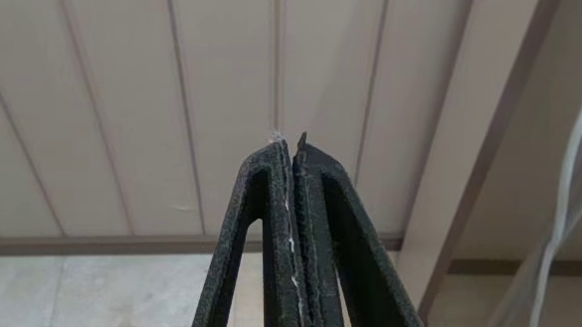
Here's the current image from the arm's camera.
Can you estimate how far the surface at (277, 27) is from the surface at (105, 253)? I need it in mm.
My estimate is 501 mm.
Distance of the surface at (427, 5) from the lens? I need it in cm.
Depth: 70.2 cm.
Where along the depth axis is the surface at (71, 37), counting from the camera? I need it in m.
0.700 m, roughly.
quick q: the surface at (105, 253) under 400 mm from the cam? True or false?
False.
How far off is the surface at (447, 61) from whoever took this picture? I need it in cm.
I'd say 75.9 cm.
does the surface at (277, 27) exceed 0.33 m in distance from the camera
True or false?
True.
